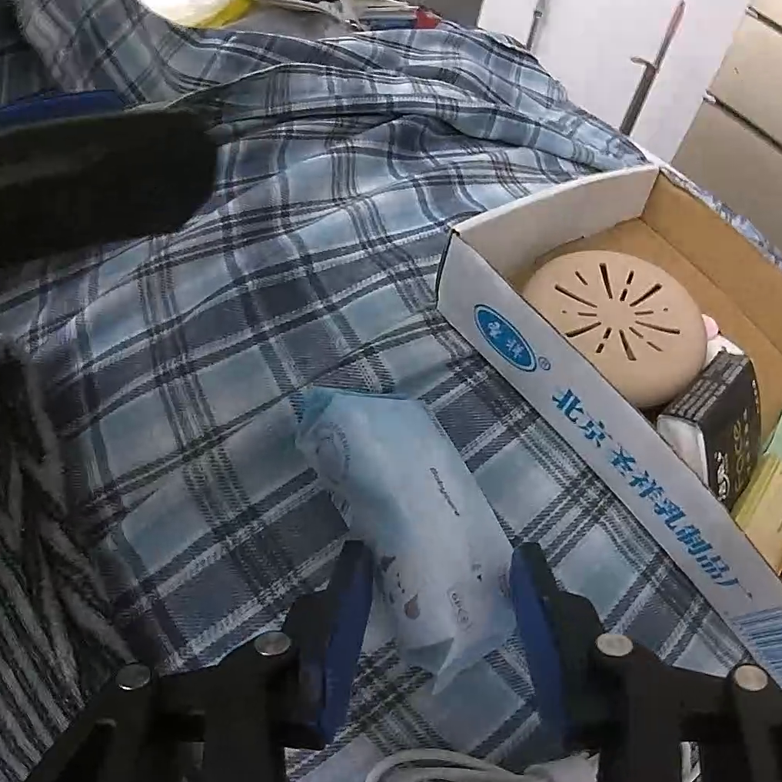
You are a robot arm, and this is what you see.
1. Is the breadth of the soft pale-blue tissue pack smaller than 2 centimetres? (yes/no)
No.
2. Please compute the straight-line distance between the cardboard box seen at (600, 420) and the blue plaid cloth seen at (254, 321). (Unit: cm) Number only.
13.5
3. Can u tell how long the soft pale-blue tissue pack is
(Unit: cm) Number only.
7.8
